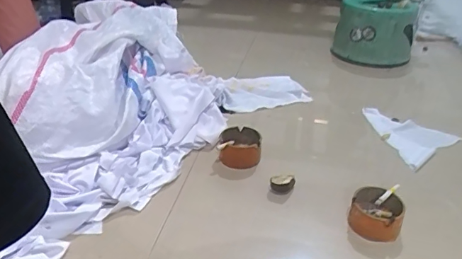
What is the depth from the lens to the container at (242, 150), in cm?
86.6
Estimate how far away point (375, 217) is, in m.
0.67
